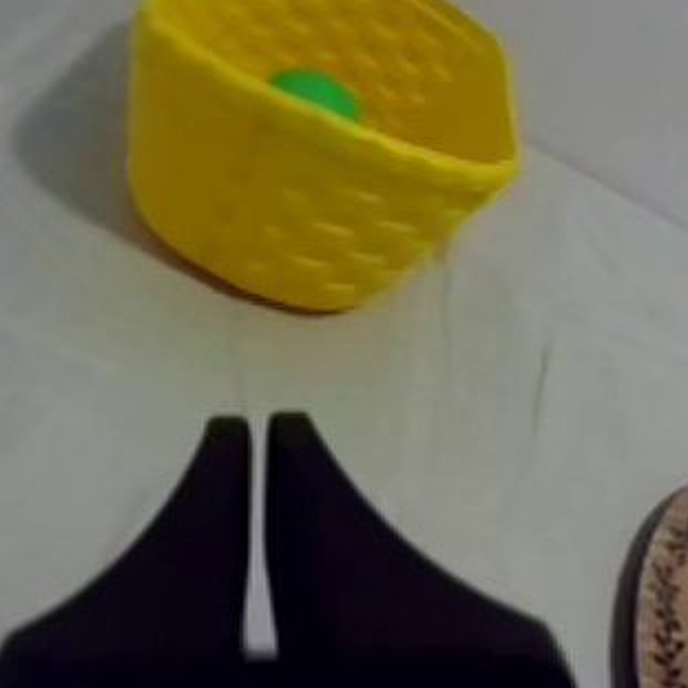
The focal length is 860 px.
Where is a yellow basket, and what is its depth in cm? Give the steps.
Location: (297, 197)
Endpoints: (133, 25), (465, 215)
Apparent span = √((465 − 133)² + (215 − 25)²) = 383 px
Actual span ≈ 17.7 cm
Distance from the camera = focal length × actual span / apparent span = 860 × 17.7 / 383 = 39.7 cm
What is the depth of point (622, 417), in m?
0.471
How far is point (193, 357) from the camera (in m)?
0.404
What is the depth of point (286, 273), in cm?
41.9
